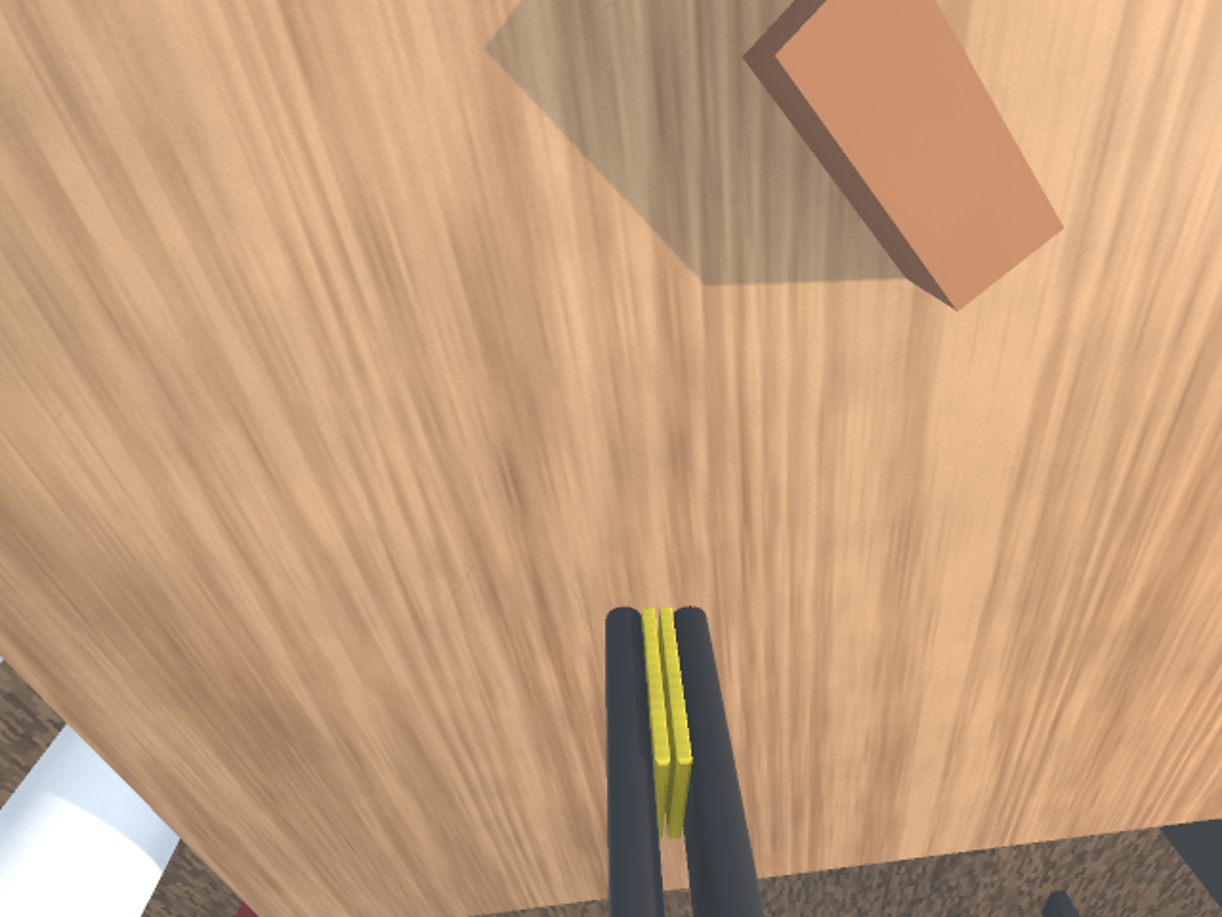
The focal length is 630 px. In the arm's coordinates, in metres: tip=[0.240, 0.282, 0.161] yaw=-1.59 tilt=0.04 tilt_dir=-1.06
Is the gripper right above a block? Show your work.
Block: at (907, 138)
Where the gripper would land: (621, 413)
Error right in the image ~ 0.056 m
Error up in the image ~ 0.076 m
Image right, in the arm's axes = (cos(yaw), sin(yaw)) = (cos(-1.59), sin(-1.59)) = (-0.019, -1.000)
Image up, in the arm's axes = (-sin(yaw), cos(yaw)) = (1.000, -0.019)
Move = error right * image right + error up * image up = 0.056 * (-0.019, -1.000) + 0.076 * (1.000, -0.019) = (0.075, -0.057) m
Target = tip + move = (0.240, 0.282) + (0.075, -0.057) = (0.315, 0.225) m
Length of the move = sqrt(0.075**2 + (-0.057)**2) = 0.094 m
Lined up (within 0.02 m)? 0.094 >= 0.02, so no
